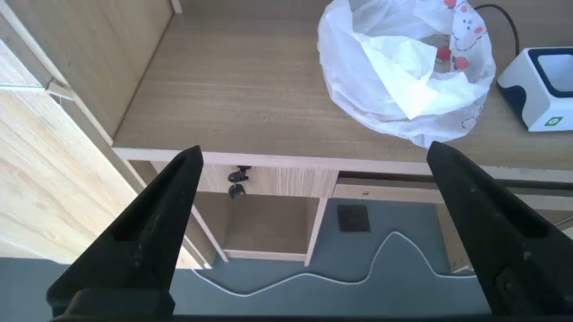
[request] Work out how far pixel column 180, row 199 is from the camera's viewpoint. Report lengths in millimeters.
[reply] Its depth is about 103 millimeters.
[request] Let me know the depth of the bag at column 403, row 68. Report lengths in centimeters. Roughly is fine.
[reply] About 35 centimeters.
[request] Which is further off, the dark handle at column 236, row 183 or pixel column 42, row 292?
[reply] That would be pixel column 42, row 292.
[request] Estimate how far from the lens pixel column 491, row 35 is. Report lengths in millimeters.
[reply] Close to 555 millimeters.
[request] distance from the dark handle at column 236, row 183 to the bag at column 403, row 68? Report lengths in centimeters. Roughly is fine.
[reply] About 28 centimeters, straight-line.
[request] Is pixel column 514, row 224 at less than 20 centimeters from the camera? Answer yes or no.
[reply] yes
